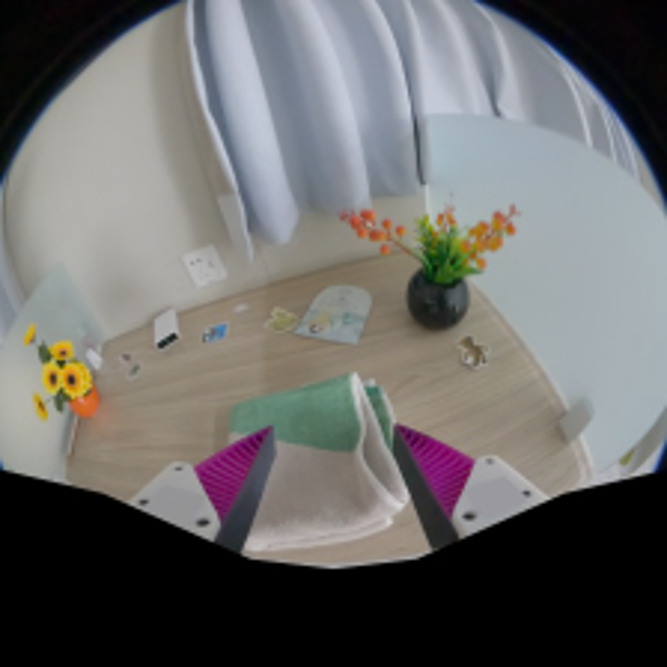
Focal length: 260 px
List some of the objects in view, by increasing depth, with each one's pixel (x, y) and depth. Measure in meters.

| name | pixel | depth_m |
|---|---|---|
| orange berry plant | [448, 251] | 0.318 |
| black vase | [433, 305] | 0.364 |
| blue sticker | [209, 334] | 0.498 |
| small white box | [165, 326] | 0.517 |
| white wall socket | [203, 266] | 0.523 |

